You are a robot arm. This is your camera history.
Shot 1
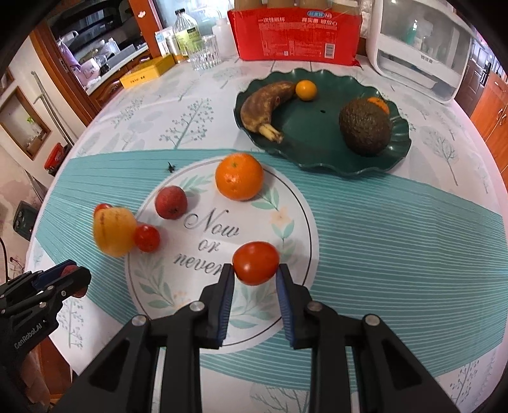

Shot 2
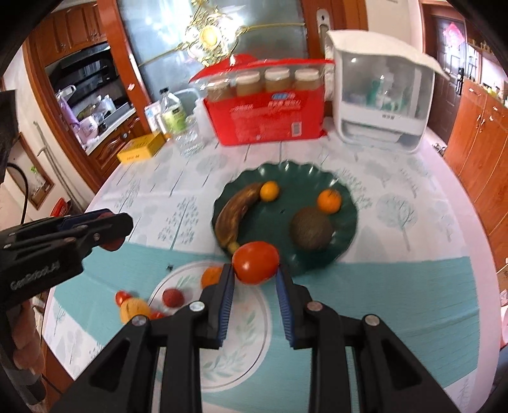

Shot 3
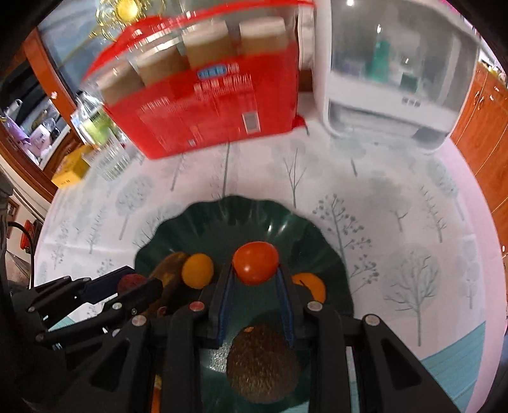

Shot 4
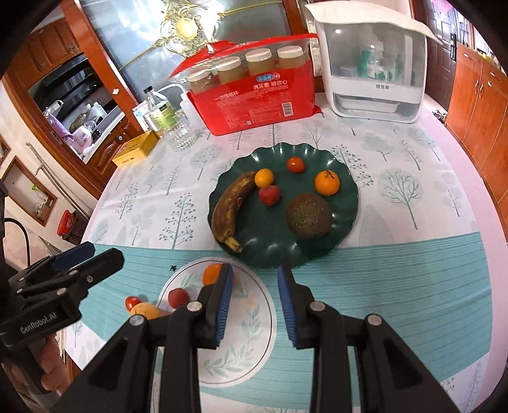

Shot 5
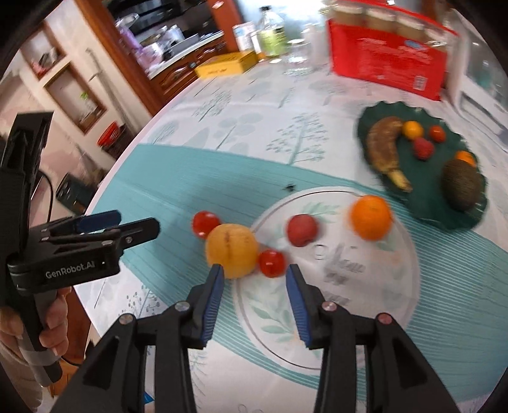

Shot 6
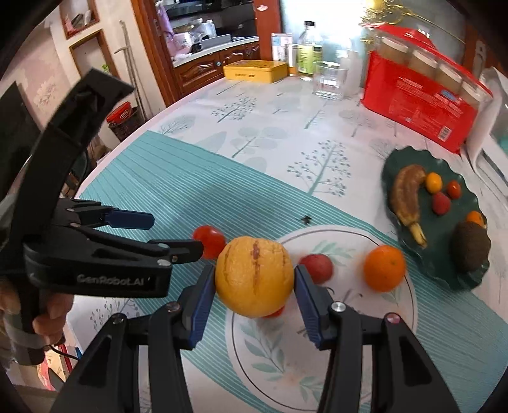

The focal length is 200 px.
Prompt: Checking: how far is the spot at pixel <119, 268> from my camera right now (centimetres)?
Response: 7

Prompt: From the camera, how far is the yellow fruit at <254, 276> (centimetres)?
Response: 10

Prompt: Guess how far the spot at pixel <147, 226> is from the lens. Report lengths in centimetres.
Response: 19

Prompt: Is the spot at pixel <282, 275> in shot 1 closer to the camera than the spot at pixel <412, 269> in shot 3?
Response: yep

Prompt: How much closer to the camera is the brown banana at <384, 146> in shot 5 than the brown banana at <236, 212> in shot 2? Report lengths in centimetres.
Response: 13

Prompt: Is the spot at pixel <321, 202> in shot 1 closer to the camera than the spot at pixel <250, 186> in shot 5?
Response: yep

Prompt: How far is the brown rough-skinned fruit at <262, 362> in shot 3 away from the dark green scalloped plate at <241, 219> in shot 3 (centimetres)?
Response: 14

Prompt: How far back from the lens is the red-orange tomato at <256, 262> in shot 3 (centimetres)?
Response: 11

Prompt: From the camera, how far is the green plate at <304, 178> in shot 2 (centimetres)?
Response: 36

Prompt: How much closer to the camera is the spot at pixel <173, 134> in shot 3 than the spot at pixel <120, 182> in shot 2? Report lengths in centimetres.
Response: 26

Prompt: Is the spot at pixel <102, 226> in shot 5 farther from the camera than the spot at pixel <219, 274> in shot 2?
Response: nope

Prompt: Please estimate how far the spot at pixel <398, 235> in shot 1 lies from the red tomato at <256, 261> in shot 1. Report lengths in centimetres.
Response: 15

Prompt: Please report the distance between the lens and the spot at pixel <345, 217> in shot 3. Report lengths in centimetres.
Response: 21

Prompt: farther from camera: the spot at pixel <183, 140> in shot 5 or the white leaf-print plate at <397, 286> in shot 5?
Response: spot at pixel <183, 140> in shot 5

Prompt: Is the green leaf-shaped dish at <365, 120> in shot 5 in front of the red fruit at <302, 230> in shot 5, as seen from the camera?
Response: nope

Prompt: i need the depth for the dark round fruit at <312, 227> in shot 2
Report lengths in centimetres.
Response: 24

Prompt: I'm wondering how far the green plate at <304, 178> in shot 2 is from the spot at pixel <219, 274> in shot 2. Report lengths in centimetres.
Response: 23

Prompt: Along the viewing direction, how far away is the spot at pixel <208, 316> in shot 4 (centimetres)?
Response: 7

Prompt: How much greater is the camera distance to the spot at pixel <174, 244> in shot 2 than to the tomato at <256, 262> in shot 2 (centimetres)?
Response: 22

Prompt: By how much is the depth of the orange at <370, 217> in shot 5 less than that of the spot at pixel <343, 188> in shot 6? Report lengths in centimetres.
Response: 7

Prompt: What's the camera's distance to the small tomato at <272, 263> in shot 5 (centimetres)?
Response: 17

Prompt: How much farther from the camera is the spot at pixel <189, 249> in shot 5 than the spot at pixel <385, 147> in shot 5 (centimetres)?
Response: 6

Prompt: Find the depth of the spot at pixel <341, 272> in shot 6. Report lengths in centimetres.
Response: 18

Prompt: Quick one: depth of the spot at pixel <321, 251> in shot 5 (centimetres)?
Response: 19

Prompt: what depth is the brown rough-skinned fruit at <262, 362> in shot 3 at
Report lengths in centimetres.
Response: 11

